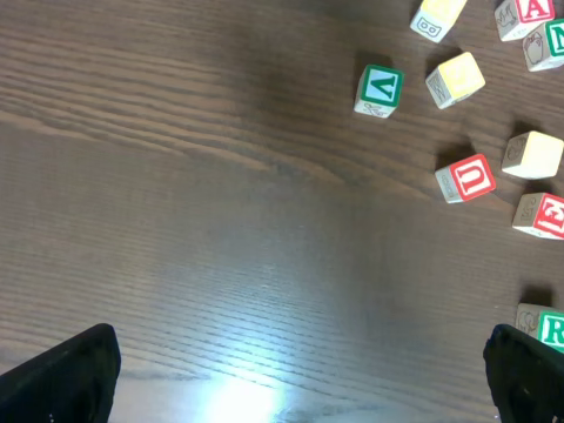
Along the camera's viewing axis, pixel column 234, row 273 is 12.7 inches out.
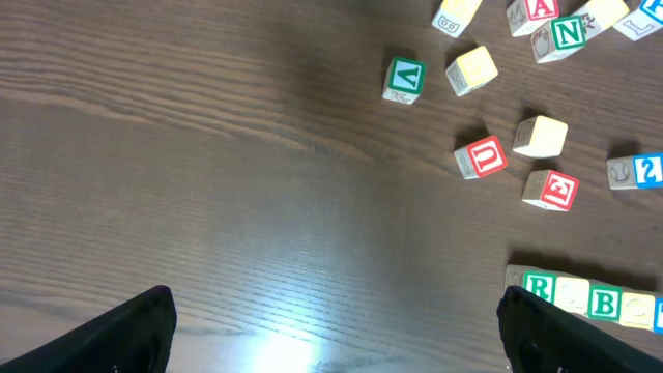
Along the camera's viewing axis, pixel column 92, row 166 is 12.6 inches out.
